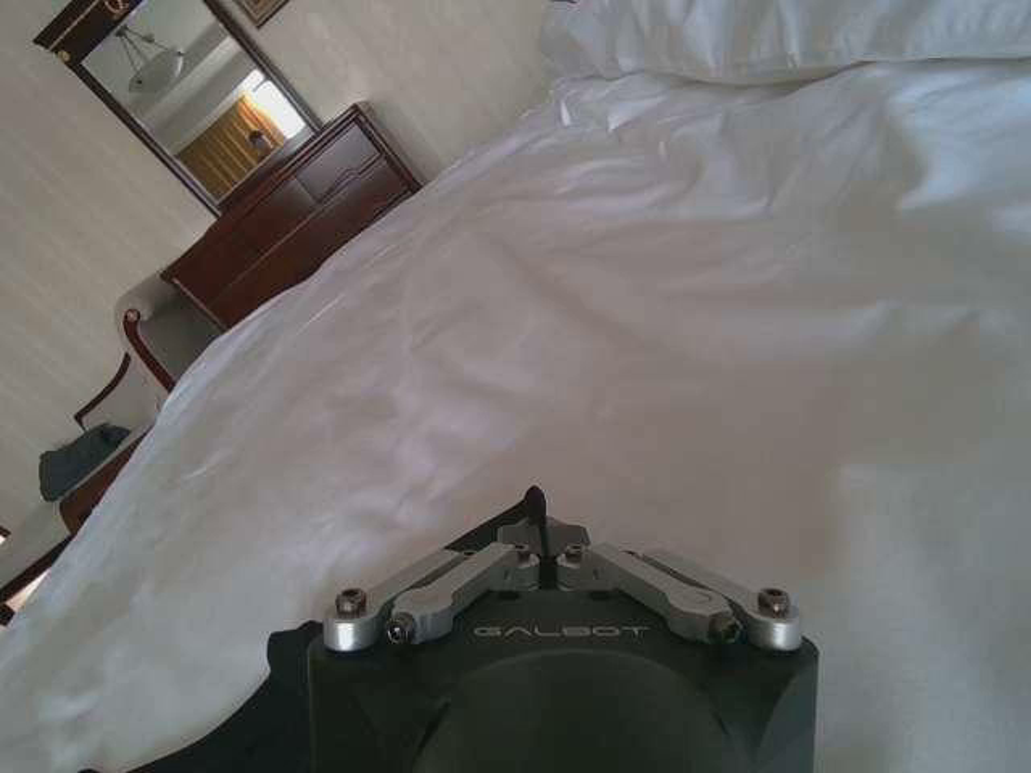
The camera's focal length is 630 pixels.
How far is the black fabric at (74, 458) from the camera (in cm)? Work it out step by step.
Physical size ≈ 46.7 cm
Endpoints: (40, 484), (116, 427)
Size in pixels = sqrt((116 - 40)^2 + (484 - 427)^2) = 95 px
Depth = focal length * physical size / size in pixels = 630 * 46.7 / 95 = 309.7 cm
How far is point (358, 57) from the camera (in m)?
2.920
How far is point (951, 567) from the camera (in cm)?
14.5
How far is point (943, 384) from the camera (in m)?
0.184
